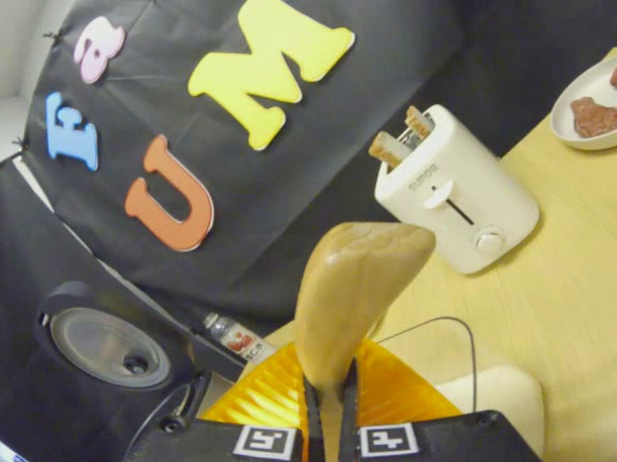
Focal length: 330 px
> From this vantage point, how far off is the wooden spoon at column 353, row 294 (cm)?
Roughly 9 cm.
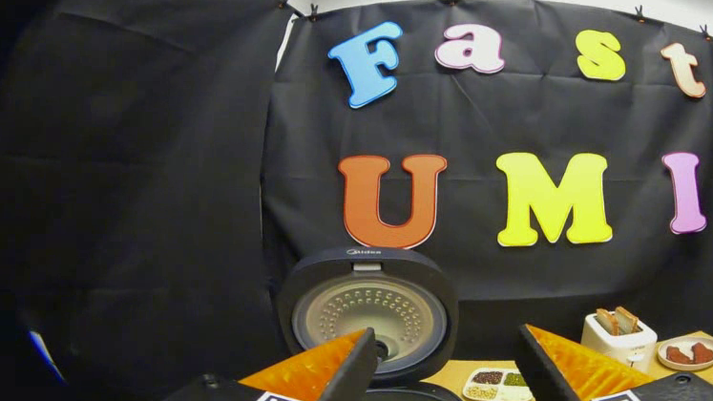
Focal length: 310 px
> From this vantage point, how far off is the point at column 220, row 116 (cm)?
Roughly 84 cm.
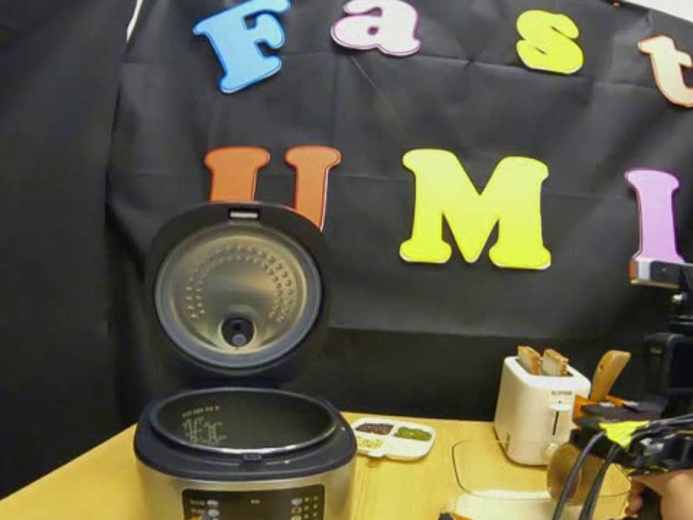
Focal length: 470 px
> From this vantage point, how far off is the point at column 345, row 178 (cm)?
Roughly 105 cm.
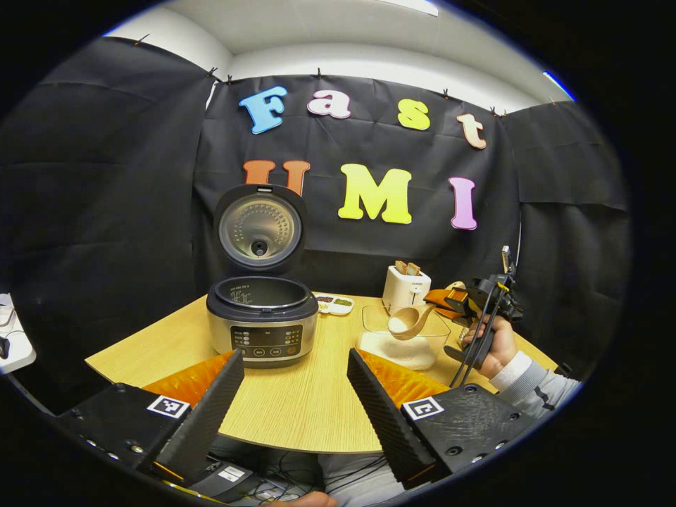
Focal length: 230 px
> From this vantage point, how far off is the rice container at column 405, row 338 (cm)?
Roughly 40 cm.
